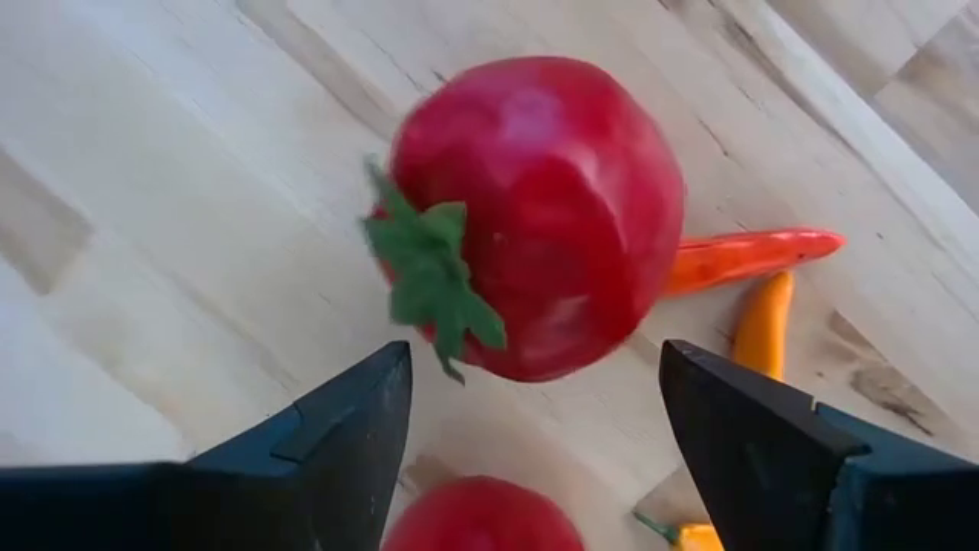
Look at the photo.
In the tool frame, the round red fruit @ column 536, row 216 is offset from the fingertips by 0.2 in left, 1.4 in up and 0.6 in back.
